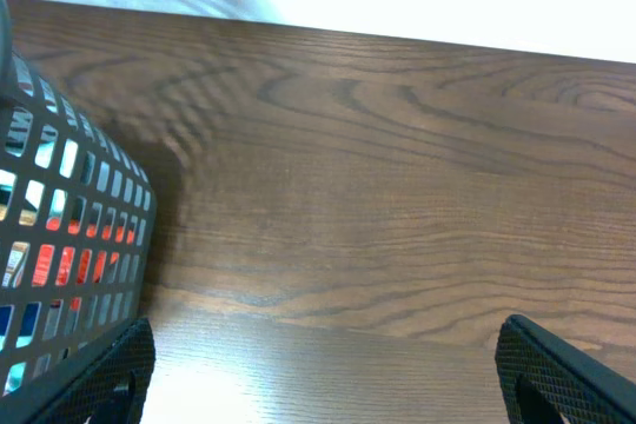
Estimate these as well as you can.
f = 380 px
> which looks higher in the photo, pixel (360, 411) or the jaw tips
The jaw tips
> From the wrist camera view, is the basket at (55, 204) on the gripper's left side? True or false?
True
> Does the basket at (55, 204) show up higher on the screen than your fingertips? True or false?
True
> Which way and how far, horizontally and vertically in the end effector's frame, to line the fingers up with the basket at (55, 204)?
Left 174 millimeters, then down 25 millimeters
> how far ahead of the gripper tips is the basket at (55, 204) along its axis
Approximately 147 millimeters
